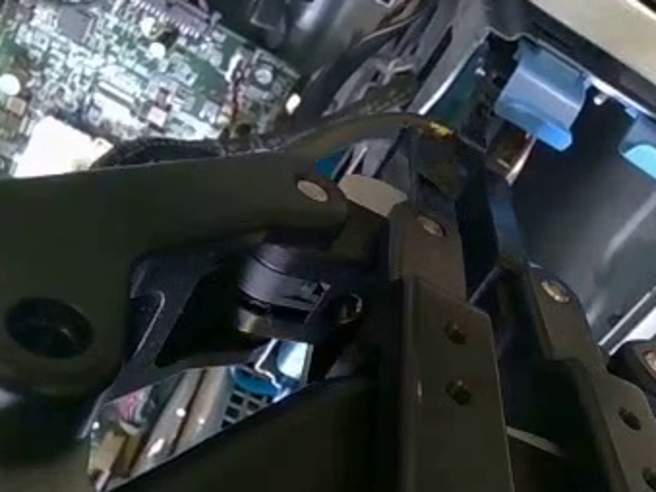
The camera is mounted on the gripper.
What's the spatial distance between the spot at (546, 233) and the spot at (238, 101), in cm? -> Approximately 14.0 centimeters.
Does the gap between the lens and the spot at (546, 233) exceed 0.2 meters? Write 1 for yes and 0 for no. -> 1
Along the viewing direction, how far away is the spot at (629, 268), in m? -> Maybe 0.196 meters.
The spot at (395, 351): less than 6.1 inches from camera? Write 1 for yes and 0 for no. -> 1
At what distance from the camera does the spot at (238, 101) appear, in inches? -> I'd estimate 12.4 inches.
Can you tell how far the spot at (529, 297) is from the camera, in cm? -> Roughly 11.8 centimeters.
